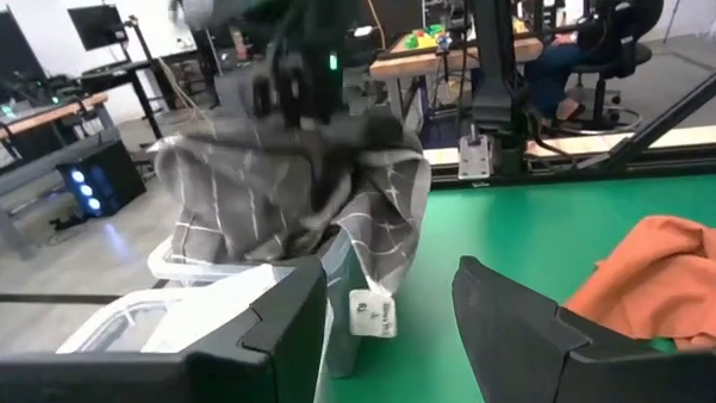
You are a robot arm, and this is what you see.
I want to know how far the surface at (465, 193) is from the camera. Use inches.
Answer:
Close to 25.6 inches.
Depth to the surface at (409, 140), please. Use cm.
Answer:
32.6 centimeters or so.
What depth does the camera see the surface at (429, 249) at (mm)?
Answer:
I'd say 536 millimeters.
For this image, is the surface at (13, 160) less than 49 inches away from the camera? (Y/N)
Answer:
N
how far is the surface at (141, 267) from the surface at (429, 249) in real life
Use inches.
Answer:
Roughly 90.6 inches in a straight line.
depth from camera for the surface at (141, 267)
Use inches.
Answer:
It's roughly 91.0 inches from the lens.
